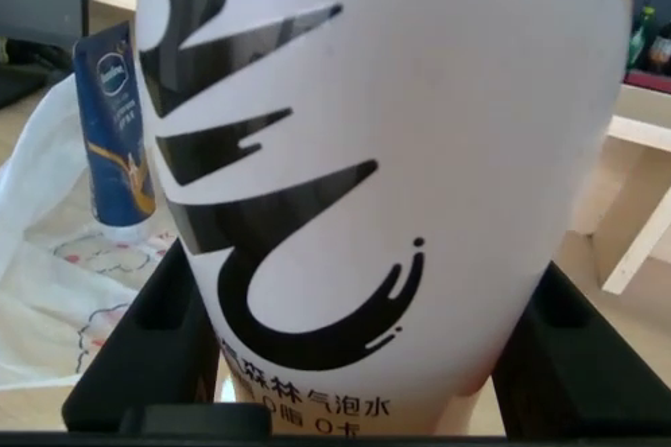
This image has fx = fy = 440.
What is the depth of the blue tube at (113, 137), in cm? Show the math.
Actual size ≈ 18.8 cm
Opposite edges: (98, 33), (129, 241)
Apparent size = √((129 - 98)² + (241 - 33)²) = 210 px
Distance from the camera = focal length · actual size / apparent size = 440 · 18.8 / 210 = 39.4 cm
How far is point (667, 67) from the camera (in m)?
1.425
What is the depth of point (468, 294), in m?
0.067
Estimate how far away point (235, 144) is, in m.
0.057
